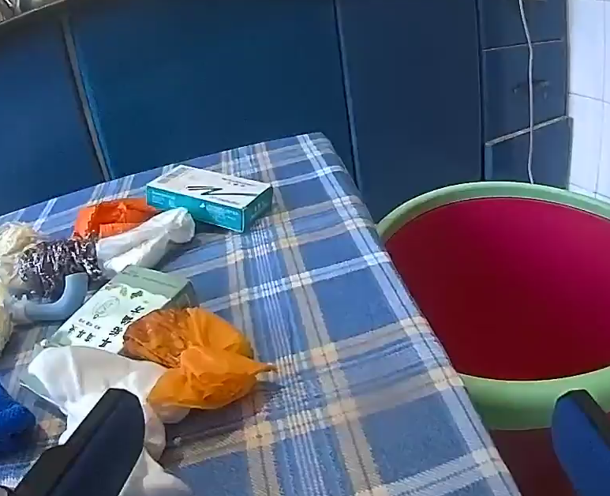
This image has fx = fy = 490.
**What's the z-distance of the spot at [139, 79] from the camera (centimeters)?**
That's 70.2 cm.

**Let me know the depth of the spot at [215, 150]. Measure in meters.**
I'd say 0.814 m.

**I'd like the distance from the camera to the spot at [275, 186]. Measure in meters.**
Approximately 0.421 m.

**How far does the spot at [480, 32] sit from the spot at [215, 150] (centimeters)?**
My estimate is 66.5 cm.

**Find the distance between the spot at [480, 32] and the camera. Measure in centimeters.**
The depth is 98.6 cm.

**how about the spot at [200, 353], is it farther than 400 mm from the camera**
No

